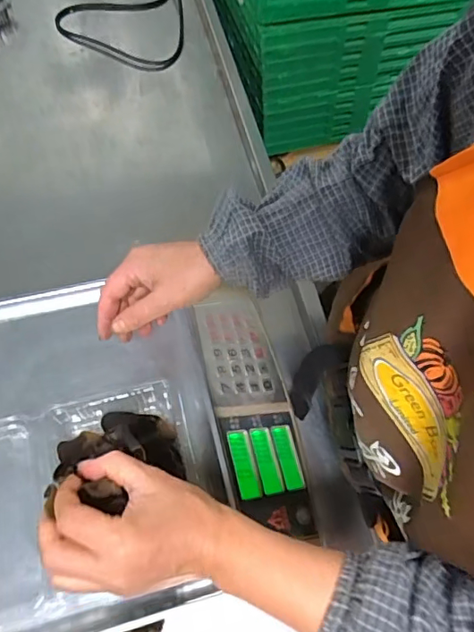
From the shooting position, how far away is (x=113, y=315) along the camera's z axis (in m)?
0.492

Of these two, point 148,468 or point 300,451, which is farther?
point 300,451

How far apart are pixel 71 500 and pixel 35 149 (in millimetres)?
631

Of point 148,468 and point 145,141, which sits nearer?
point 148,468

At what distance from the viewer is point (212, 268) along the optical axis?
18.39 inches

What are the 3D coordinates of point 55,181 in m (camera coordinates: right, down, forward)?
(-0.285, -0.213, 0.827)

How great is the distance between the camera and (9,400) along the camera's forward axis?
1.793 feet

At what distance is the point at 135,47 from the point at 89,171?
0.274m

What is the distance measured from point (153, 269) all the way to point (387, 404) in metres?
0.234

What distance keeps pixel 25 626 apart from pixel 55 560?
0.419 ft

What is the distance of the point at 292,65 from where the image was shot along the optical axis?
0.883m

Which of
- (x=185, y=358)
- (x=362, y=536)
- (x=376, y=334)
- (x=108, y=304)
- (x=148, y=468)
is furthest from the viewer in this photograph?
(x=362, y=536)

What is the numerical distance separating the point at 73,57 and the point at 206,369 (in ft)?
2.197

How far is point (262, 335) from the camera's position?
661 mm

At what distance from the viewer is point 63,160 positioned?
83.4 cm

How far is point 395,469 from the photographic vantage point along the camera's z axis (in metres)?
0.396

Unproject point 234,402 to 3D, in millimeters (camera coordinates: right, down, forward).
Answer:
(-1, 96, 585)

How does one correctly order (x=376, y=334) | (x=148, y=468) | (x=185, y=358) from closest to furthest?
1. (x=376, y=334)
2. (x=148, y=468)
3. (x=185, y=358)

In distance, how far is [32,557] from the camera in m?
0.480

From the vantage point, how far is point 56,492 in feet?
1.310

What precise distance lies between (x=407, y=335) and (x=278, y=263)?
0.169 meters

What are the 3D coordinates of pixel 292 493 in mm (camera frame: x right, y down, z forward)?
(60, 191, 562)

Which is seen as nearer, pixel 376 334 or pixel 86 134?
pixel 376 334
